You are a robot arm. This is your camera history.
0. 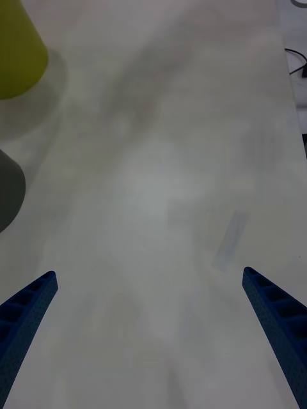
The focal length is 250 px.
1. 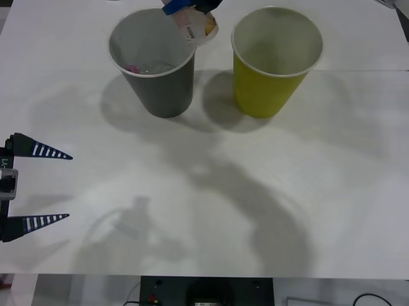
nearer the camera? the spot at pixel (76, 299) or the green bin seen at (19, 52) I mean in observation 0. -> The spot at pixel (76, 299)
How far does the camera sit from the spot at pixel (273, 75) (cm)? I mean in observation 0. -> 40.0 cm
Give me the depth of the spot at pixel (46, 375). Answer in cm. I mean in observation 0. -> 32.5 cm
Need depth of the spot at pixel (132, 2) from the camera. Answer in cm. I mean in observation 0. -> 52.7 cm
